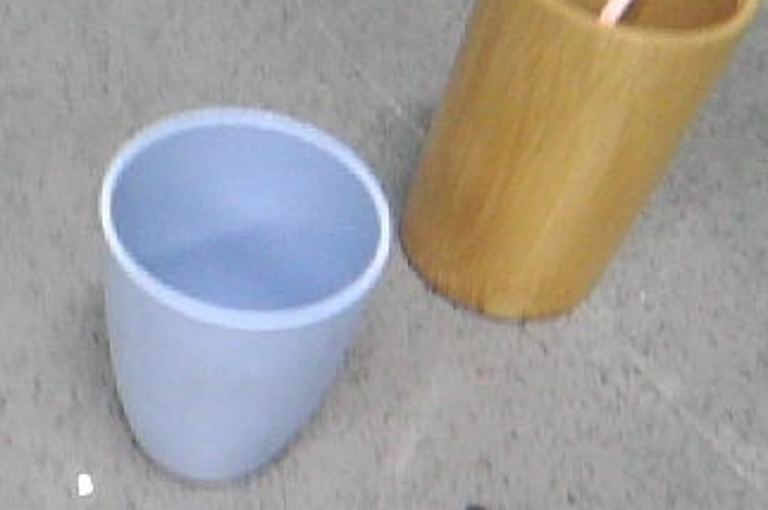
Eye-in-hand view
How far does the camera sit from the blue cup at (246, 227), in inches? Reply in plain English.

The blue cup at (246, 227) is at a depth of 14.3 inches.

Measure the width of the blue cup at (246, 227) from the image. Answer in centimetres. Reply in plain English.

Side to side, the width of the blue cup at (246, 227) is about 7.1 centimetres.

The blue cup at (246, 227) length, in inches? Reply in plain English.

The overall length of the blue cup at (246, 227) works out to 4.3 inches.

